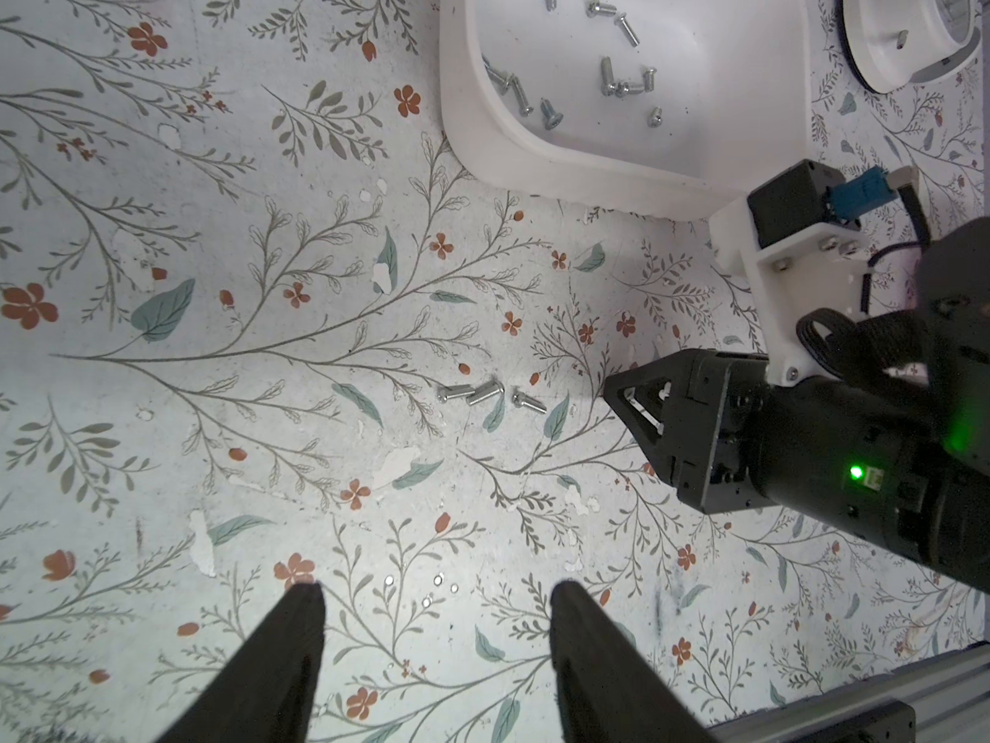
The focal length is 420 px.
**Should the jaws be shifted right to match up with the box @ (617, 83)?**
Yep

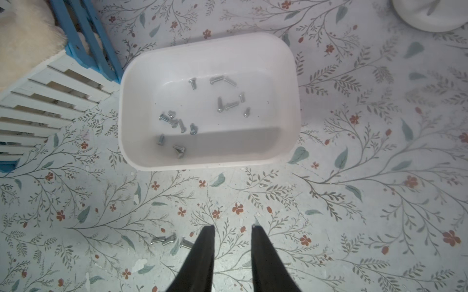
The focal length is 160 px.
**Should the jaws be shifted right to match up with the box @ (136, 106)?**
Nope

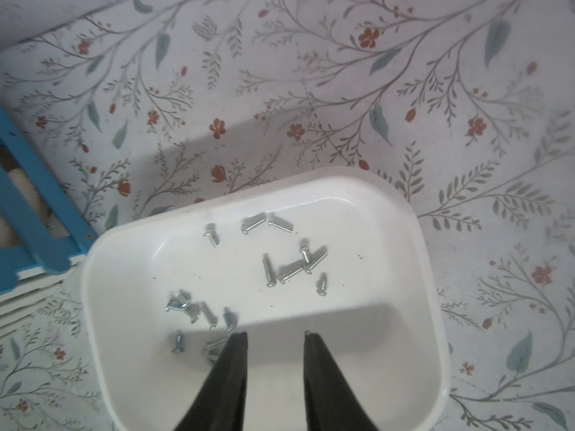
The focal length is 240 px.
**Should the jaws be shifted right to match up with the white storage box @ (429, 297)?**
Yep

